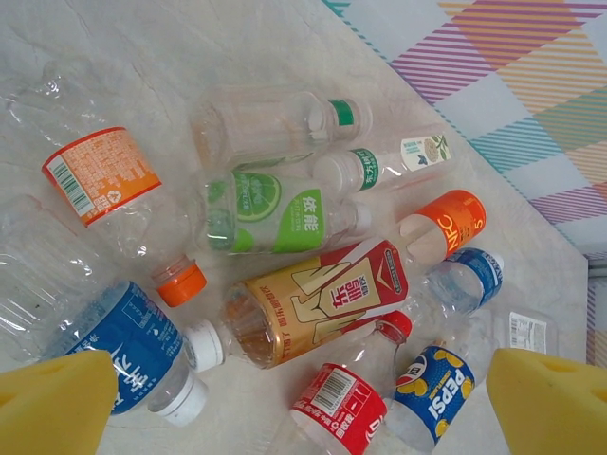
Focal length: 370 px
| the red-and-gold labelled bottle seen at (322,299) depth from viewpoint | 26 centimeters |
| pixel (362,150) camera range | 34 centimeters |
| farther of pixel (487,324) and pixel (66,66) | Pixel (487,324) |
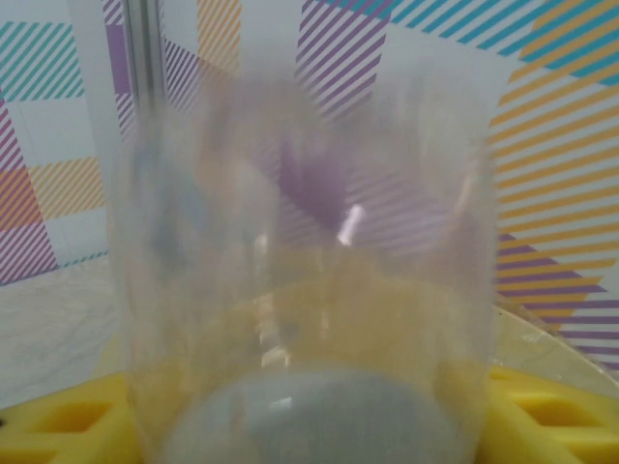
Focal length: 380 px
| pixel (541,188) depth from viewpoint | 20 centimeters |
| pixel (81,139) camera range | 53 centimeters |
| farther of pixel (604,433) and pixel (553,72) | Pixel (553,72) |
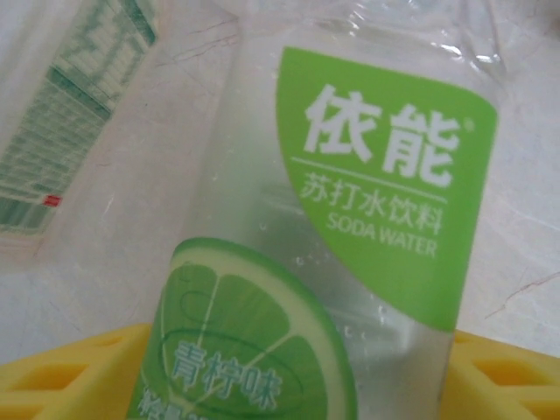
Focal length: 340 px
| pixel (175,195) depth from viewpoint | 11 centimeters |
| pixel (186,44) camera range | 12 centimeters |
